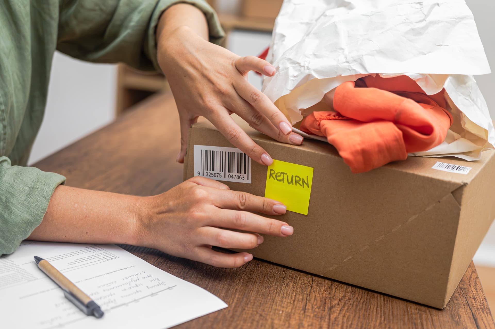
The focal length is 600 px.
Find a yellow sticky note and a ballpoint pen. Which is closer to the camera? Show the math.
Yellow sticky note: pixel (289, 185), depth ≈ 78.1 cm
Ballpoint pen: pixel (69, 289), depth ≈ 69.8 cm
Comparison: 69.8 < 78.1
Closer to the camera: ballpoint pen
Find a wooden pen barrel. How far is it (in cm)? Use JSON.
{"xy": [63, 281], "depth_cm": 71.0}
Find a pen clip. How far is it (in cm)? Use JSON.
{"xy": [79, 303], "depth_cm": 68.2}
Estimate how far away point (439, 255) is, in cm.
70.9
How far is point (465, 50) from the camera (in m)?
0.741
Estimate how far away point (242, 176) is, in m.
0.819
